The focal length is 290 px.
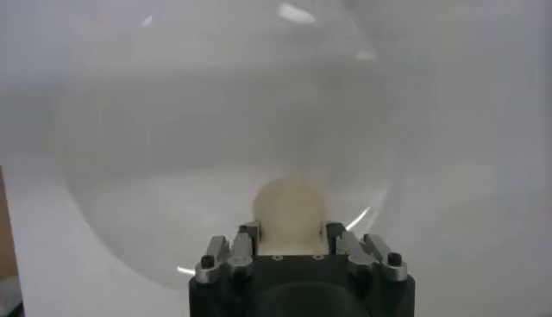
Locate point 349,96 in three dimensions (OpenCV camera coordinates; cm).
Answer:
(7.2, -6.9, 28.9)

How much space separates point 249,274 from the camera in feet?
0.481

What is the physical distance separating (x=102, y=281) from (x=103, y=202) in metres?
0.078

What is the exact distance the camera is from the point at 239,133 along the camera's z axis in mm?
279

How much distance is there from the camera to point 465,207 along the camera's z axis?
0.317 m

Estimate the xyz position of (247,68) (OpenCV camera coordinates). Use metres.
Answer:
(-0.029, -0.092, 0.275)

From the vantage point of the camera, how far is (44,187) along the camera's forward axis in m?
0.264

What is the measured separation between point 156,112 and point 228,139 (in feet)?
0.237

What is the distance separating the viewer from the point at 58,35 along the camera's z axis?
0.256 m

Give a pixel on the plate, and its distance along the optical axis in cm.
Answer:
(173, 155), 27.3 cm

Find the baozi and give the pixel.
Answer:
[291, 208]

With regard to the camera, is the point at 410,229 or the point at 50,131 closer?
the point at 50,131

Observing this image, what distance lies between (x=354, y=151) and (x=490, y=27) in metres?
0.202

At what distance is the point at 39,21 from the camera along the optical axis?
25.4 cm

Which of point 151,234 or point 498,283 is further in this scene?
point 498,283

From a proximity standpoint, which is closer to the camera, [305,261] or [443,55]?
[305,261]

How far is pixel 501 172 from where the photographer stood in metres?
0.320

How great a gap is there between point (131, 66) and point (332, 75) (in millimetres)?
191

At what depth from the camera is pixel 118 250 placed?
0.272 meters
